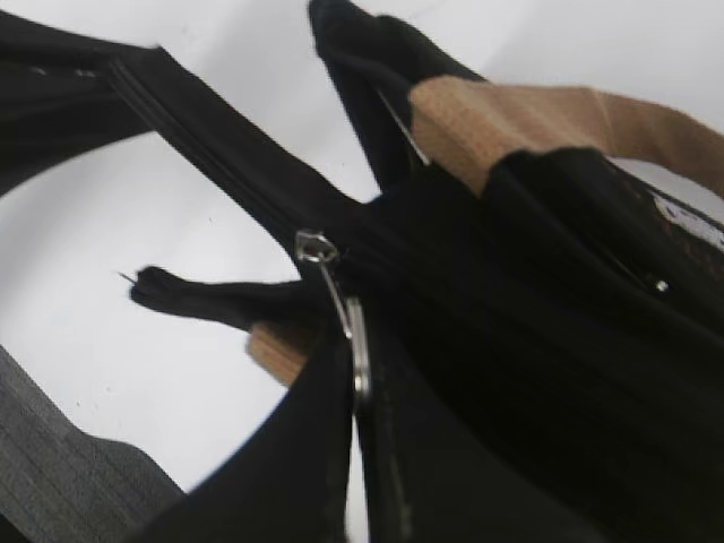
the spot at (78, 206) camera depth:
16 in.
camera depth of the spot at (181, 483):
14 in.
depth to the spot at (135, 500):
47 in.
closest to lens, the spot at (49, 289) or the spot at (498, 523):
The spot at (498, 523).
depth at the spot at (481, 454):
3 in.
